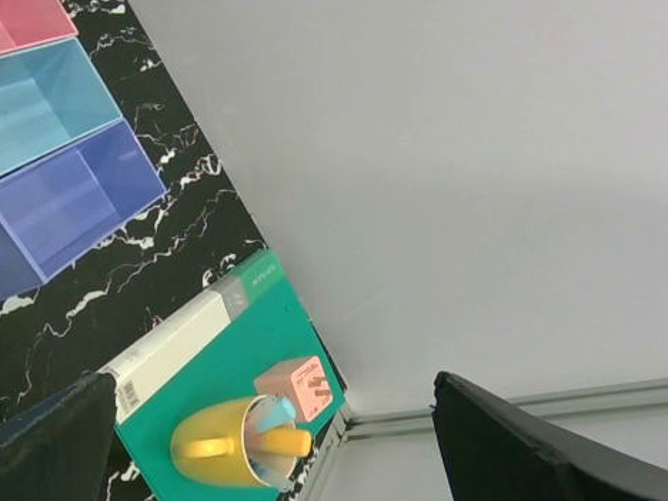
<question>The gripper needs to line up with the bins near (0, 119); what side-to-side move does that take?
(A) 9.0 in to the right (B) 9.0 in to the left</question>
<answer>B</answer>
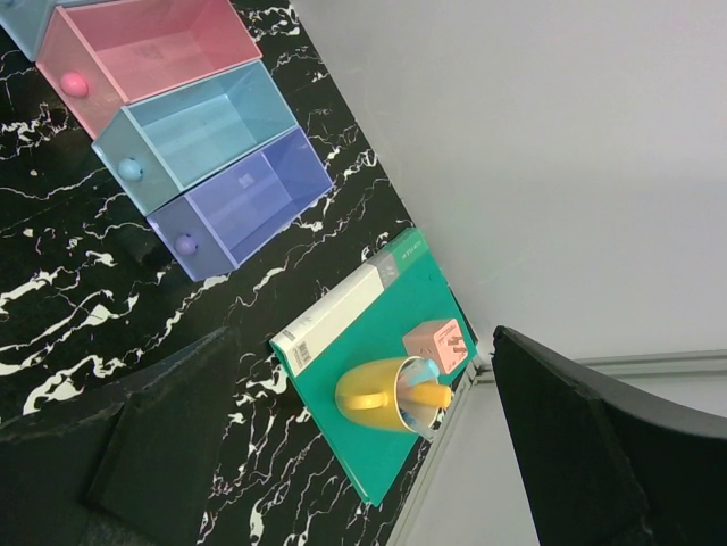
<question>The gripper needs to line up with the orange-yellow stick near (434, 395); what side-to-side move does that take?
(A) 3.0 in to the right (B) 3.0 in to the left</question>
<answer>A</answer>
